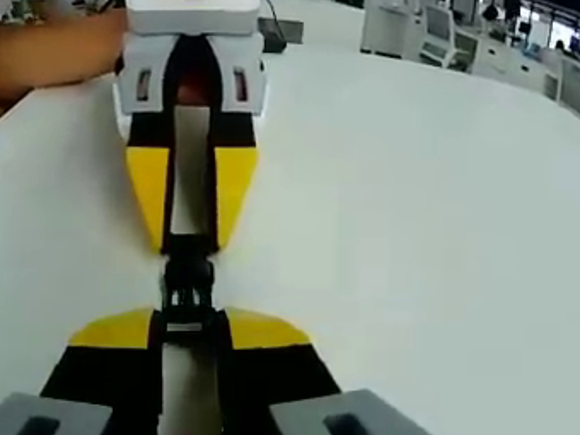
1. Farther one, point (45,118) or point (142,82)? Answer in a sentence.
My answer is point (45,118).
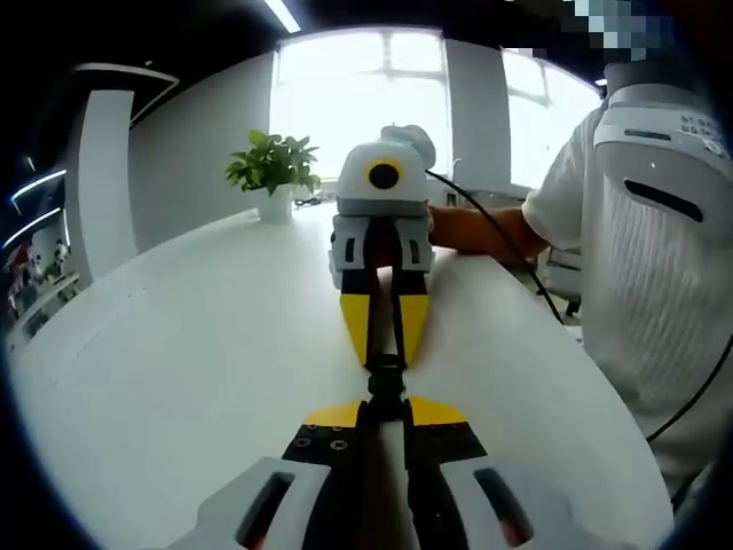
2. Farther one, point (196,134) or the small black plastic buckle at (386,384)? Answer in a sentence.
My answer is point (196,134).
